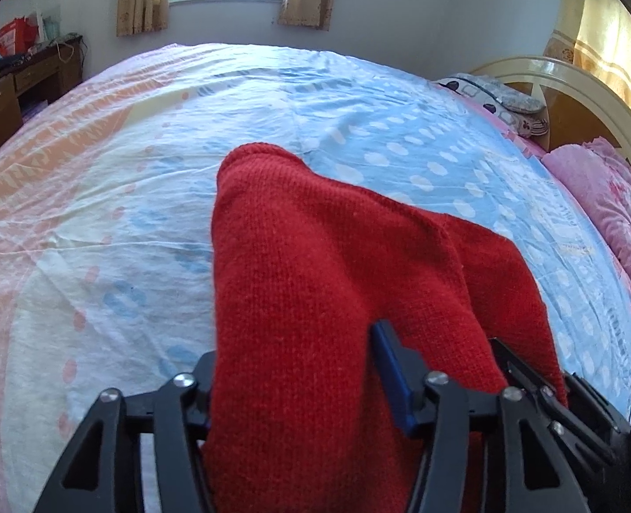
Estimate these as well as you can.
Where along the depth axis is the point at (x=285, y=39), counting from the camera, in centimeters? It's 143.2 cm away.
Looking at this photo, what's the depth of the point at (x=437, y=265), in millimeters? The point at (x=437, y=265) sits about 134 mm away.
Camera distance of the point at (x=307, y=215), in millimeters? Roughly 127 mm.
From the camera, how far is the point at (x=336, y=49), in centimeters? Depth: 153.8 cm.
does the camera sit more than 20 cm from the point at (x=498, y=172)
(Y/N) Y.
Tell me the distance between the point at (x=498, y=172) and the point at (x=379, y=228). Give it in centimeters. That's roughly 39.2 cm.
